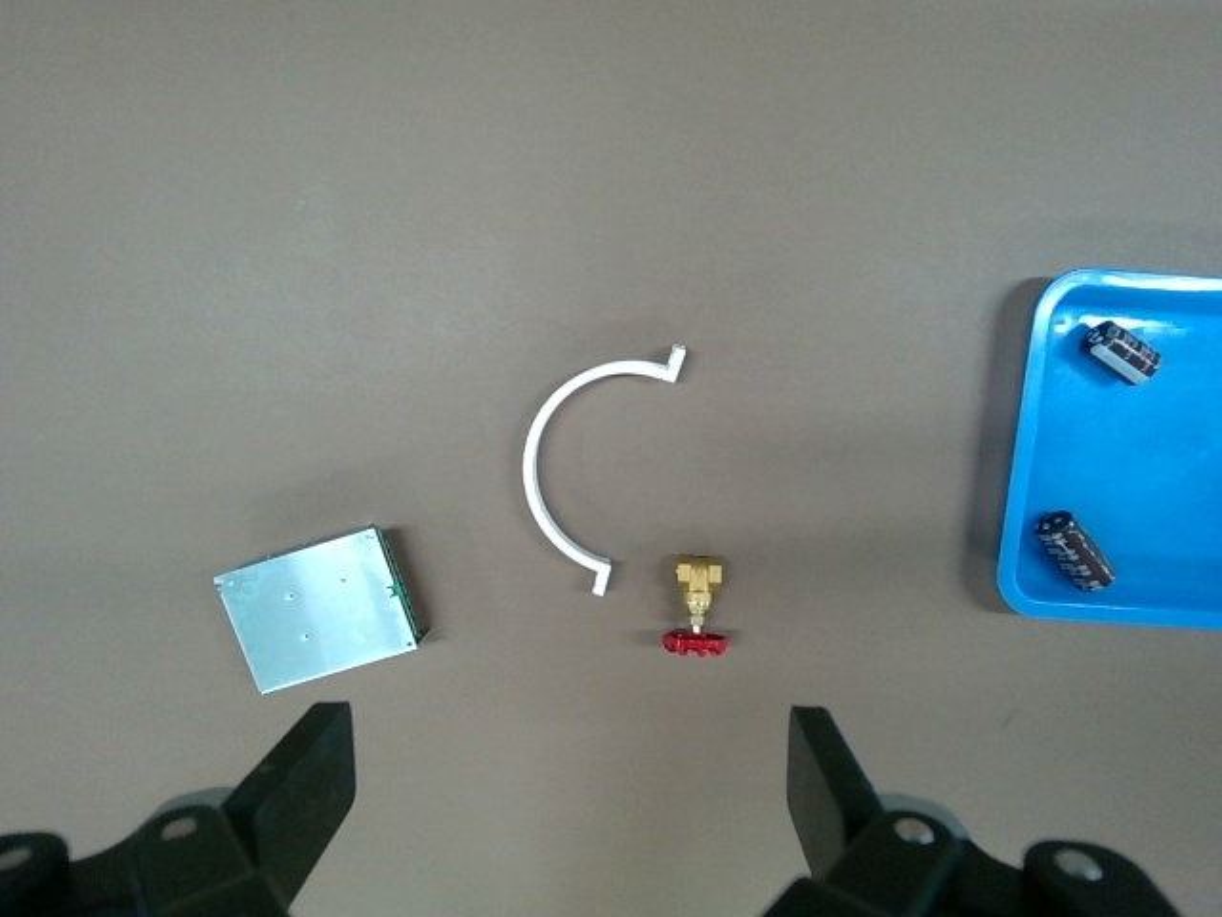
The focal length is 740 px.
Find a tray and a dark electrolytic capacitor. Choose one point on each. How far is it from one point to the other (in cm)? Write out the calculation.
Tray: pixel (1117, 453), depth ≈ 57.8 cm
Dark electrolytic capacitor: pixel (1066, 543), depth ≈ 55.9 cm
Offset in the image plane ≈ 8.7 cm
Depth offset = 57.8 - 55.9 = 1.9 cm
Distance = sqrt(offset in the image plane^2 + depth offset^2) = sqrt(8.7^2 + 1.9^2) = 8.9 cm
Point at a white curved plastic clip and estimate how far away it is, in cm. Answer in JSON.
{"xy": [625, 367], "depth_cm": 54.7}
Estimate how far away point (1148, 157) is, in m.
0.549
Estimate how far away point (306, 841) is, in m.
0.129
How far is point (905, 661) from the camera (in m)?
0.603
